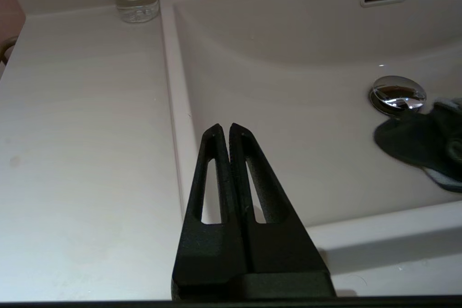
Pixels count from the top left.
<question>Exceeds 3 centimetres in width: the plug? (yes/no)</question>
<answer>yes</answer>
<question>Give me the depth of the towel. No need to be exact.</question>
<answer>34 centimetres</answer>
